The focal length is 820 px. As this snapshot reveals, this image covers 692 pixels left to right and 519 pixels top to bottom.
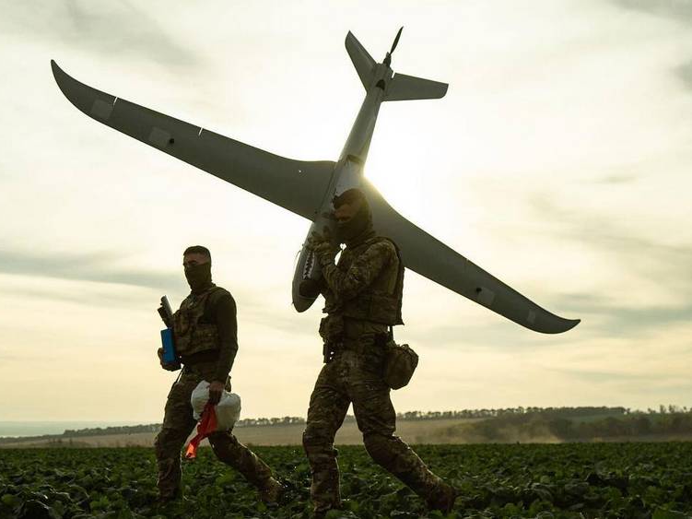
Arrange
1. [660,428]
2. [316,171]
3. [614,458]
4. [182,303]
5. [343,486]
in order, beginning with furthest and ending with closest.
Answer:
[660,428], [316,171], [614,458], [343,486], [182,303]

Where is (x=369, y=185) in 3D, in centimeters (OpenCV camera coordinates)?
(79, -246, 2741)

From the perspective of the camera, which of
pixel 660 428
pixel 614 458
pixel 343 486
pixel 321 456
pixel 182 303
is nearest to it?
pixel 321 456

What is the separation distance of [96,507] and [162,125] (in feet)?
57.6

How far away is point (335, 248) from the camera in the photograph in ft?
22.9

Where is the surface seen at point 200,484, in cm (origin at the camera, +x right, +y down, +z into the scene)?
(-178, 275, 995)

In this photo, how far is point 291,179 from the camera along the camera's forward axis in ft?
87.7

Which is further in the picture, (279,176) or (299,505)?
(279,176)

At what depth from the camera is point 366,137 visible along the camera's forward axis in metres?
26.8

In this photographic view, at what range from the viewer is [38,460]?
18239 millimetres

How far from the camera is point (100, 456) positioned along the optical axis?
19299 millimetres

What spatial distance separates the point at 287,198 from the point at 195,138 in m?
4.04

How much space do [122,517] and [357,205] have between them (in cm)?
323

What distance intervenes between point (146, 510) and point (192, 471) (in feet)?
16.8

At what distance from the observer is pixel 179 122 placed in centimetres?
2387

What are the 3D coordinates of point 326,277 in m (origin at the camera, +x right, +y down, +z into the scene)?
(-0.16, 0.14, 6.72)

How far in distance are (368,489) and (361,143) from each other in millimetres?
18586

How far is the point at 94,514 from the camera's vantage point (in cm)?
697

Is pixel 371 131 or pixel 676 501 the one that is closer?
pixel 676 501

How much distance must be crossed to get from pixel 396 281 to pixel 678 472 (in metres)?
7.95

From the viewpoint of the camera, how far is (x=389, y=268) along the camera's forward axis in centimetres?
697

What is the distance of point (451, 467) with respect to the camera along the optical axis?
15.5 metres

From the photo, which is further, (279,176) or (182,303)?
(279,176)
